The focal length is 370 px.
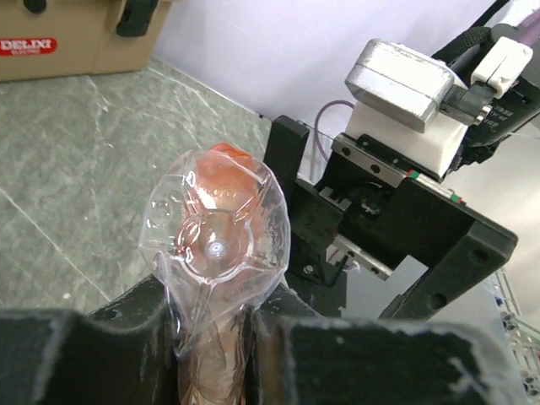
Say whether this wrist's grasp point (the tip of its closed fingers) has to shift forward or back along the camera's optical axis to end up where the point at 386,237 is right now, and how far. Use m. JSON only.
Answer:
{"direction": "forward", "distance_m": 0.085}

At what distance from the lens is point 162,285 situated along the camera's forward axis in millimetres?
93

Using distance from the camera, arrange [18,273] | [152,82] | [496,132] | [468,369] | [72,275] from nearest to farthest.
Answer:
[468,369]
[496,132]
[18,273]
[72,275]
[152,82]

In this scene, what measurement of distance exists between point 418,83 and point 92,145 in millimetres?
439

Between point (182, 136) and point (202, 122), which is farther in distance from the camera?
point (202, 122)

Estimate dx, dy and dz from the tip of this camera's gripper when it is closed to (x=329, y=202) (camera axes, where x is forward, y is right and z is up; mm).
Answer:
(97, 59, 19)

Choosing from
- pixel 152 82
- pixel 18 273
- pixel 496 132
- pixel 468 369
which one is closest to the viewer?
pixel 468 369

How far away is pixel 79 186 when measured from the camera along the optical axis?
0.433 metres

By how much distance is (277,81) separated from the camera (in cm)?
74.1

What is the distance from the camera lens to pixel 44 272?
35.4cm

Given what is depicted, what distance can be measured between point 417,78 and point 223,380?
0.483 ft

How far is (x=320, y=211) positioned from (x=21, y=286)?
0.301m

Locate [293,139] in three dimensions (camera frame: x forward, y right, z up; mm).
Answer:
(215, 13, 37)

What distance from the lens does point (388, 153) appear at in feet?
0.688

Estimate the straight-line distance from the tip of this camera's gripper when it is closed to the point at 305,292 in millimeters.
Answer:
395

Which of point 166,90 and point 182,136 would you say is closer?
point 182,136

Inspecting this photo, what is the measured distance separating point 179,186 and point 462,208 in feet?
0.506

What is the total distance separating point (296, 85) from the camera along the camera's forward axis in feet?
2.435

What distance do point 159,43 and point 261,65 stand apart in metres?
0.212

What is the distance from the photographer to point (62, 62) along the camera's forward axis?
49.2 centimetres

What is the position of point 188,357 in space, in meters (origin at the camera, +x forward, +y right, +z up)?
(0.090, -0.021, -0.039)

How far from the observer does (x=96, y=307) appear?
363 millimetres

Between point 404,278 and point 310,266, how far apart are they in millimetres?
218

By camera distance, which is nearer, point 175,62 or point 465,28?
point 465,28

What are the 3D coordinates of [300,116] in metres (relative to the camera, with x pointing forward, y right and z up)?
(0.790, 0.064, 0.185)

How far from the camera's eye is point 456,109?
0.169 meters

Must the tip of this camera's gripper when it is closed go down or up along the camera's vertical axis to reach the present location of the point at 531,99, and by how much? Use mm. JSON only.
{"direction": "up", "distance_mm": 75}
